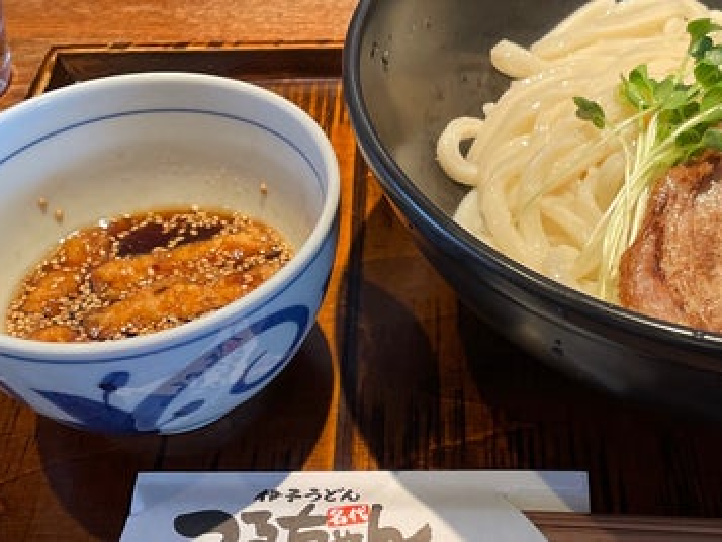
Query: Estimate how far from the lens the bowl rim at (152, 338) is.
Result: 12.2 in
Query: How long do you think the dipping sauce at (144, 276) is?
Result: 3.4 in
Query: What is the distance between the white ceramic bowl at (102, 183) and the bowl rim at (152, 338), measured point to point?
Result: 4.4 in
